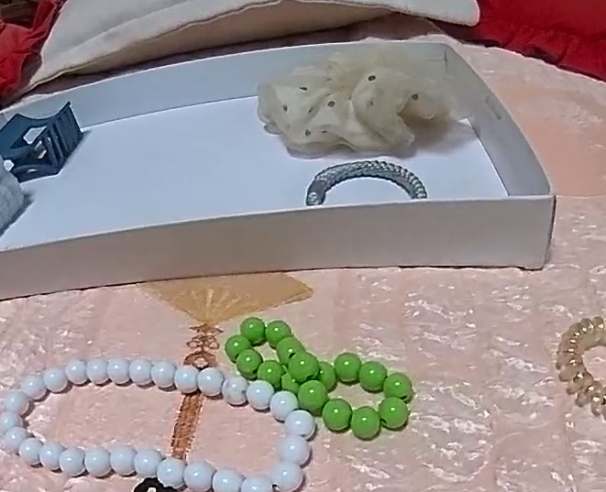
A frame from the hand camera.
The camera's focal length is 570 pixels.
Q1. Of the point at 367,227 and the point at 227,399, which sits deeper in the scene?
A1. The point at 367,227, it's more distant.

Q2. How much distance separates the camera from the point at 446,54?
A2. The camera is 37 cm from the point at 446,54.

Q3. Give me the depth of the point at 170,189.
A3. Close to 30 cm.

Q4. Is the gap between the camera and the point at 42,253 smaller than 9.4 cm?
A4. nope

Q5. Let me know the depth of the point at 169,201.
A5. Roughly 29 cm.

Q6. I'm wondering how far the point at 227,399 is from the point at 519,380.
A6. roughly 10 cm

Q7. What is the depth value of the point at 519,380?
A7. Depth: 18 cm.

